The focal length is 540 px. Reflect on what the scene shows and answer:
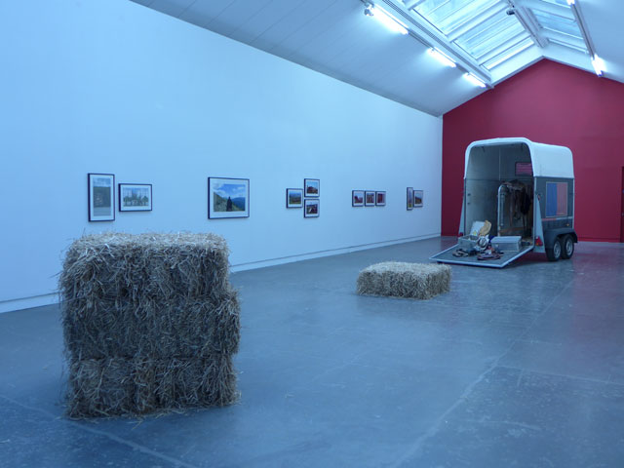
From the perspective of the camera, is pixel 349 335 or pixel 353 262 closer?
pixel 349 335

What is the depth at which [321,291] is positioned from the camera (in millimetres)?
9086

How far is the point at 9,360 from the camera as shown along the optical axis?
17.3ft

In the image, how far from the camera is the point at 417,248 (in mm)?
16766

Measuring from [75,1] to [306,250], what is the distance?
7.67m

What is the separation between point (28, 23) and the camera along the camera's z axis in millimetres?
7473

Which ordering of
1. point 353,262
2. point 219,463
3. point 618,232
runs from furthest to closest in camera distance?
1. point 618,232
2. point 353,262
3. point 219,463

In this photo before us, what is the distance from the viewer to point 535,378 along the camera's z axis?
4.69m

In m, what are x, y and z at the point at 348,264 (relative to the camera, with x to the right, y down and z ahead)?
(0.86, 0.72, 12.59)

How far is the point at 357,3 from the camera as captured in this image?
38.5ft

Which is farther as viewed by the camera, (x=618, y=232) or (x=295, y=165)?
(x=618, y=232)

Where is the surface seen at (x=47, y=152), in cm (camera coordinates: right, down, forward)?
(-382, -117, 774)

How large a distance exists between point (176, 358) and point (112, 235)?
1.14 meters

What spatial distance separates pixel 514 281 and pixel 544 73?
39.3 ft

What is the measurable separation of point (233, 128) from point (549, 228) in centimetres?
802

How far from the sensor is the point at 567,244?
14.0 meters

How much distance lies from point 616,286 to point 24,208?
984cm

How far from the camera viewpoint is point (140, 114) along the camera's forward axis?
9.14 metres

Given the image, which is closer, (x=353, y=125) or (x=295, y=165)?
(x=295, y=165)

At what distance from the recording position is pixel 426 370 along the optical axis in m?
4.90

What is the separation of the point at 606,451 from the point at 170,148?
8303 mm

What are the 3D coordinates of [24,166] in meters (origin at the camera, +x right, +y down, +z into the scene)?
(-4.00, -0.94, 7.47)

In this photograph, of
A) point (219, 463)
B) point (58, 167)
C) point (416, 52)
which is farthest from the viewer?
point (416, 52)
